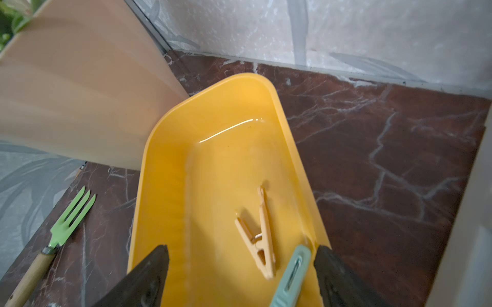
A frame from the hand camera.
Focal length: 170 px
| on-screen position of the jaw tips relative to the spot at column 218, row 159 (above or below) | below |
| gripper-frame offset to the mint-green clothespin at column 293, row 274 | 4.2 cm right, 5.7 cm down, 2.3 cm forward |
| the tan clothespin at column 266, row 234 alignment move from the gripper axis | 2.3 cm right, 4.5 cm down |
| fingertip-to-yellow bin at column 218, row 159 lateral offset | 3.1 cm left |
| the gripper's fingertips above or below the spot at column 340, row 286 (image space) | above |
